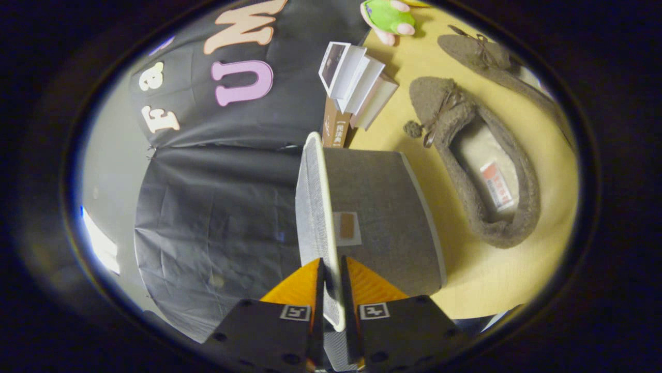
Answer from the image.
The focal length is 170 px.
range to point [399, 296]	7.7 cm
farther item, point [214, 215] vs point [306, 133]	point [306, 133]
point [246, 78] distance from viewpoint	53.4 cm
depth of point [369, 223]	19.0 cm
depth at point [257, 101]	69.9 cm
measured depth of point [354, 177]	21.8 cm
